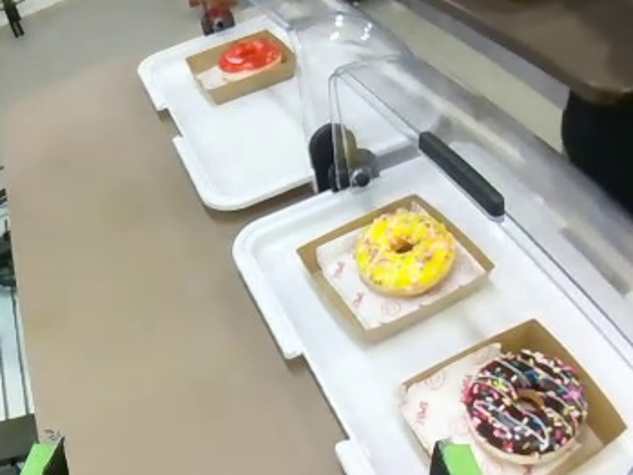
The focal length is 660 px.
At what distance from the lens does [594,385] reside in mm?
475

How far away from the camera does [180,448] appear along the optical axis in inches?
20.74

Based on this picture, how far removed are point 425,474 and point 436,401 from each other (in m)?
0.058

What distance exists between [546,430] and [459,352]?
10.2cm

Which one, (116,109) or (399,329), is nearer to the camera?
(399,329)

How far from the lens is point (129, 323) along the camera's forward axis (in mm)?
639

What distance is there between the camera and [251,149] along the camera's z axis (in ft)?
2.677

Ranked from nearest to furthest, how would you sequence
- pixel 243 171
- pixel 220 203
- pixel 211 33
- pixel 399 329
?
1. pixel 399 329
2. pixel 220 203
3. pixel 243 171
4. pixel 211 33

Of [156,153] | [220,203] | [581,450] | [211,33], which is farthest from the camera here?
[211,33]

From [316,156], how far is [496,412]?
1.141 ft

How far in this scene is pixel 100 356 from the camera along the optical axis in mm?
613

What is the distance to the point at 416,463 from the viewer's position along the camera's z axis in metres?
0.483

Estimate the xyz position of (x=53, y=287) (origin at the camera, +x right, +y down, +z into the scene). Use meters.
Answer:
(-0.295, 0.055, 0.695)

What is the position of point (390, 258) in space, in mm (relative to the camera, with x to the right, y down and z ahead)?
(69, 19, 607)

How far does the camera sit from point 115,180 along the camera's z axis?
0.828m

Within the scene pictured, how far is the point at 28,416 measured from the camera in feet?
2.384

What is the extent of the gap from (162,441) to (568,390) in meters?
0.338

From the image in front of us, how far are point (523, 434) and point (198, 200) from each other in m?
0.472

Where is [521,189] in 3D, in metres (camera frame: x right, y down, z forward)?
(0.138, -0.033, 0.427)

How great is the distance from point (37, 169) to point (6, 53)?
114.94 inches

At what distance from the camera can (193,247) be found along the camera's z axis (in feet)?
2.331

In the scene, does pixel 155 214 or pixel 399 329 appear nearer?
pixel 399 329

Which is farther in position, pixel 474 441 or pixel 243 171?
pixel 243 171
